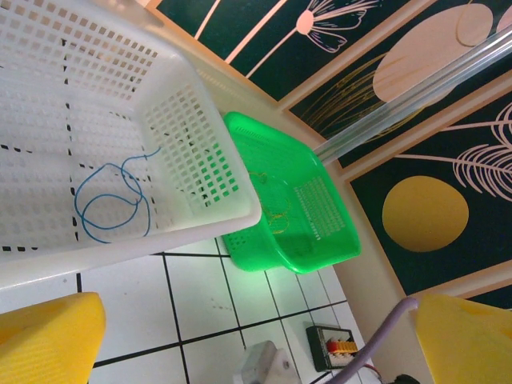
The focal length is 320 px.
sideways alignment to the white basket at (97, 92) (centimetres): left: 20.4
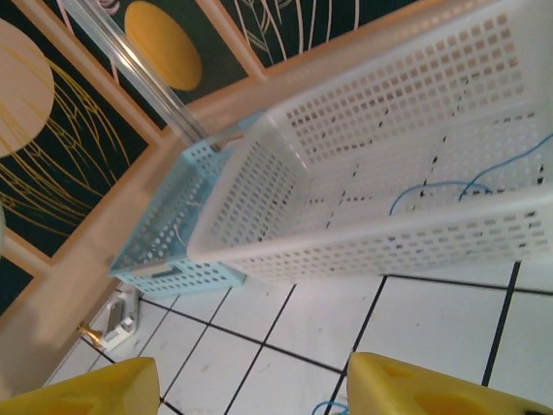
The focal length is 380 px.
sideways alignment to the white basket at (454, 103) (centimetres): right: 22.8
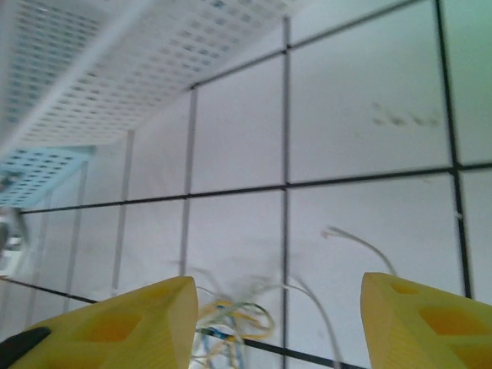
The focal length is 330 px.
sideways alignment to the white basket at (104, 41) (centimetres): left: 9.5
